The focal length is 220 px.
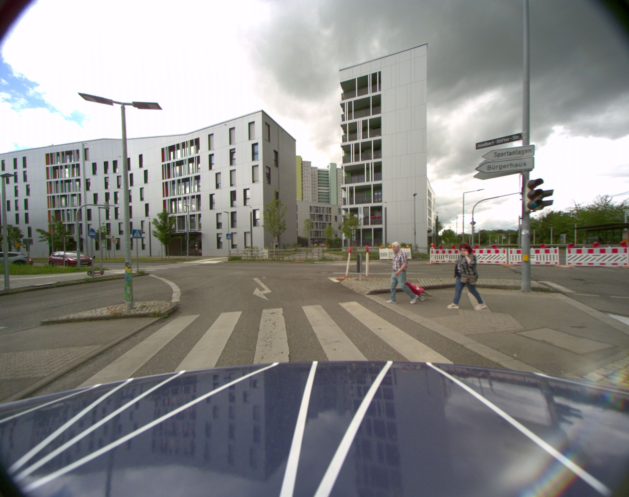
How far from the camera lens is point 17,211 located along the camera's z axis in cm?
4558

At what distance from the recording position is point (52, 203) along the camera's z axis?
43762mm

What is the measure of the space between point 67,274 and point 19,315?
13.2 metres

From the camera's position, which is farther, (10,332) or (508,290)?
(508,290)

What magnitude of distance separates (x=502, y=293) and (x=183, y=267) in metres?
21.5

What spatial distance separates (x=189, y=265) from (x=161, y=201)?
21597 mm

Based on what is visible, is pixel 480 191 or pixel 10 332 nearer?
pixel 10 332

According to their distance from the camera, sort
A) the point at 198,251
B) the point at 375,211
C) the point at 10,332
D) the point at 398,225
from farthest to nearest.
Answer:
1. the point at 198,251
2. the point at 375,211
3. the point at 398,225
4. the point at 10,332

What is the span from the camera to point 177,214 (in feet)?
112

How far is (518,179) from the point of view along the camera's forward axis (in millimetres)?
6473

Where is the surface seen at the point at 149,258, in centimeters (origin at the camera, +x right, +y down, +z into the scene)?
(-2319, 98, 3086)

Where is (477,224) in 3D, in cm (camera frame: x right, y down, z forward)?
(1625, -269, 2213)

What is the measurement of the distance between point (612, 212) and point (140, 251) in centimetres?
8982

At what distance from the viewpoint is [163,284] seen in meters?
11.3

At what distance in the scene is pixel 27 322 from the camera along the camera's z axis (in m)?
5.72

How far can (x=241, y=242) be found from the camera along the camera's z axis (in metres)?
29.4

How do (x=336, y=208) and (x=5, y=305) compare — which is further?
(x=336, y=208)

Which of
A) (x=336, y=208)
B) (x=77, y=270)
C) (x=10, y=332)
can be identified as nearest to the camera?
(x=10, y=332)

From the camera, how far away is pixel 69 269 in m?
18.4

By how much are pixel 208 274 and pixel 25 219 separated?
201ft

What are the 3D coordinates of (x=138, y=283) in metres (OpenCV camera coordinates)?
(-9.52, 1.74, 11.88)

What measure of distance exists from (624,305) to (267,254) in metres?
24.0

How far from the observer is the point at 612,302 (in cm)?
589
